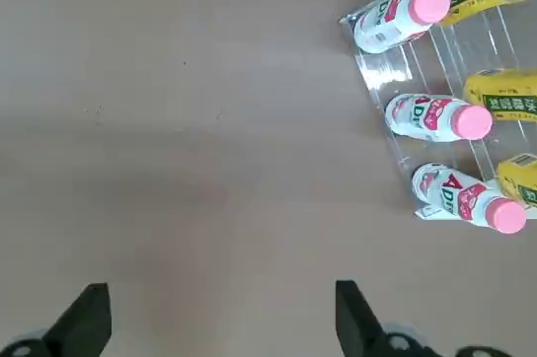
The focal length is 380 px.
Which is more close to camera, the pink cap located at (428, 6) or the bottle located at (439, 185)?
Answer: Going with the pink cap.
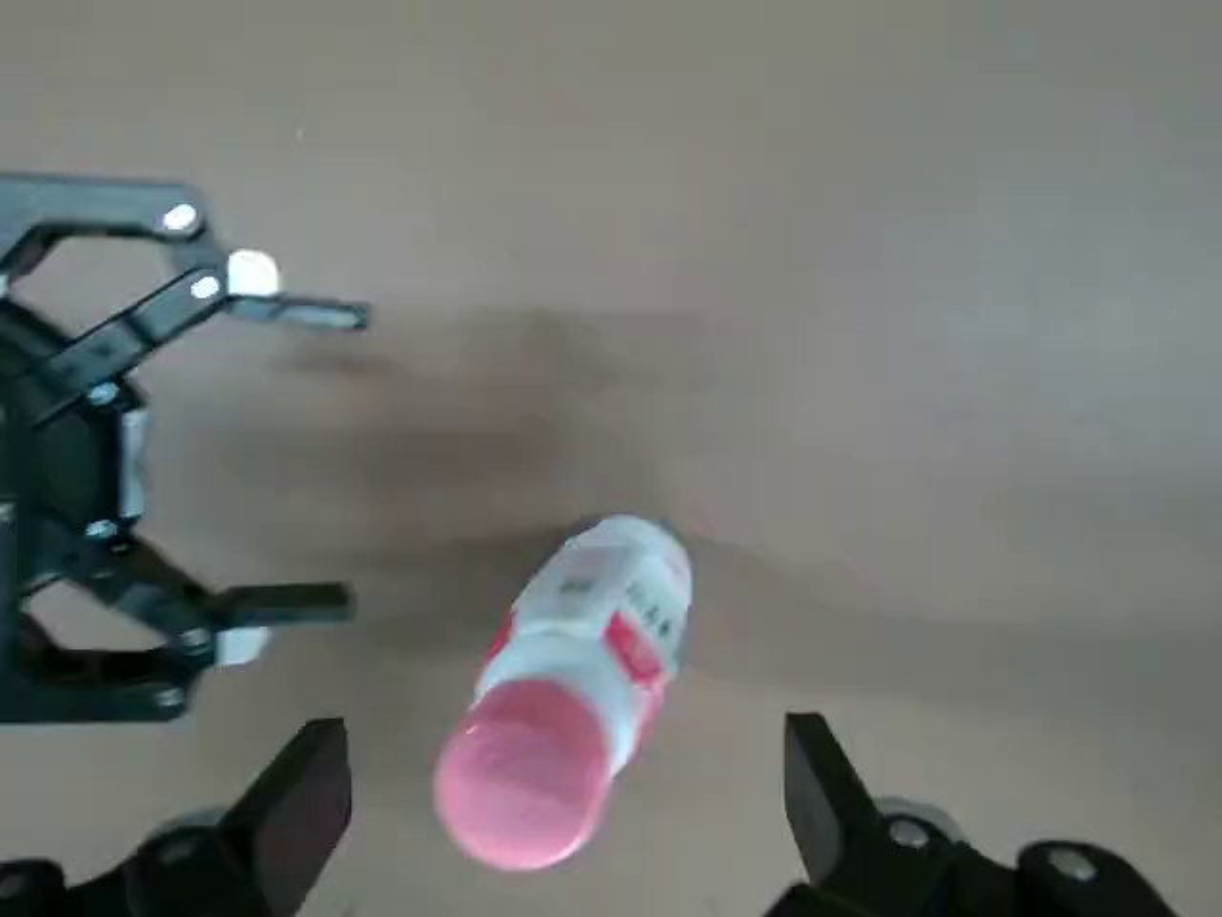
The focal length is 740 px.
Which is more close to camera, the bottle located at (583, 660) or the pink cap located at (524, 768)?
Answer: Going with the pink cap.
